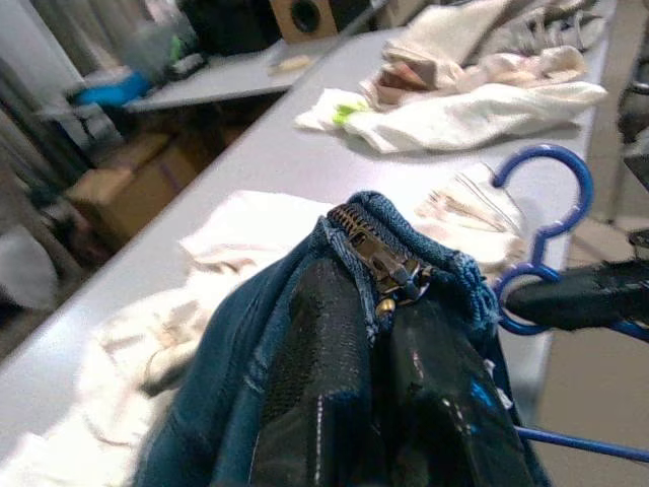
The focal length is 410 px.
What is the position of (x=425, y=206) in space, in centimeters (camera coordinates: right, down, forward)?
(12.1, -4.8, 50.4)

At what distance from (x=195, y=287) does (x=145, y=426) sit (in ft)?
0.542

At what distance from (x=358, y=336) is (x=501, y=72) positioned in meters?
0.748

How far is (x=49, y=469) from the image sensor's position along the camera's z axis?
453 millimetres

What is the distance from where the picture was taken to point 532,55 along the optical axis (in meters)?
0.784

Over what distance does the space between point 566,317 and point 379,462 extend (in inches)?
8.65

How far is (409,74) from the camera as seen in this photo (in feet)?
2.342

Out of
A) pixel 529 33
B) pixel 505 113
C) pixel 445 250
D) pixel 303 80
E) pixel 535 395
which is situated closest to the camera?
pixel 445 250

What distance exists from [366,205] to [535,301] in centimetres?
19.2

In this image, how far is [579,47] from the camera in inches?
29.73

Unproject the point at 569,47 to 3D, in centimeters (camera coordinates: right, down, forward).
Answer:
(42.4, -34.7, 71.1)

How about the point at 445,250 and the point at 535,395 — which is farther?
the point at 535,395

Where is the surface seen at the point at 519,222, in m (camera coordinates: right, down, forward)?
(0.214, -0.026, 0.455)

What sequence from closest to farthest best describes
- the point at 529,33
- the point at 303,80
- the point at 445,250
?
the point at 445,250 → the point at 529,33 → the point at 303,80

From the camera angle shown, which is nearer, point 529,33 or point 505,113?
point 505,113

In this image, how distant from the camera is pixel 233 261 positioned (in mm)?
419

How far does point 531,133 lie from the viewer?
0.631 metres

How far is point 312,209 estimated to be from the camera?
0.444 metres

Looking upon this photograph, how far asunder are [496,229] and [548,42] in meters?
0.549

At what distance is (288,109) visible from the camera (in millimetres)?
962

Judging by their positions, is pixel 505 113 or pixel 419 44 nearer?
pixel 505 113

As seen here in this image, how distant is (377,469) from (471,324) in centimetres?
3.1

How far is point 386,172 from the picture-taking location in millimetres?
674
